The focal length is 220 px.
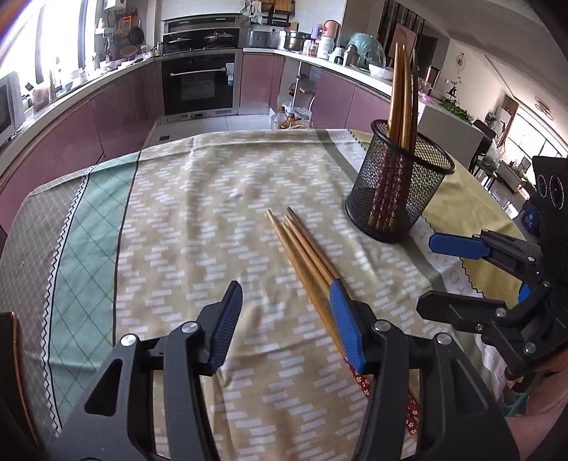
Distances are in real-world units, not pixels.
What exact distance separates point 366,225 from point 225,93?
2344mm

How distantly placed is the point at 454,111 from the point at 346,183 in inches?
39.72

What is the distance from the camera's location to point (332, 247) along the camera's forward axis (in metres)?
0.195

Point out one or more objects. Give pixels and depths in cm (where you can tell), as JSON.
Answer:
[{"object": "black mesh holder", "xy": [397, 184]}, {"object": "oven", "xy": [198, 82], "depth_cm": 171.5}, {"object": "patterned cloth", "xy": [198, 220], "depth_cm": 19.3}]

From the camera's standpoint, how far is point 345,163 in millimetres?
298

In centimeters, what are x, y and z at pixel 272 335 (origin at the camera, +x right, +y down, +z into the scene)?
(-0.9, 7.2, 13.6)

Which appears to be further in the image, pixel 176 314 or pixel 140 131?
pixel 140 131

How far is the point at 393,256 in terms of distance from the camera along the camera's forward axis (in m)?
0.196

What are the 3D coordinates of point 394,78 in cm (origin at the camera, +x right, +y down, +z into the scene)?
(11.7, -16.2, 17.3)

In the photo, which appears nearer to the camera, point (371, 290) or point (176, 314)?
point (176, 314)

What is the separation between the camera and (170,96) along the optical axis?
171.4cm

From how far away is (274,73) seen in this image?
1.876 metres

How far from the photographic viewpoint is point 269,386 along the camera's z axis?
11.2 centimetres

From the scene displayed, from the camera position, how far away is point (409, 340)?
6.4cm

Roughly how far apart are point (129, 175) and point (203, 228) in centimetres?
14.8

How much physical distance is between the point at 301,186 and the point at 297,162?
5.3cm

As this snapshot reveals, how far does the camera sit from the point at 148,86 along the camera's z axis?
4.777 ft

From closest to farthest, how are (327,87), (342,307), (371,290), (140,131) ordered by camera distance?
(342,307), (371,290), (327,87), (140,131)
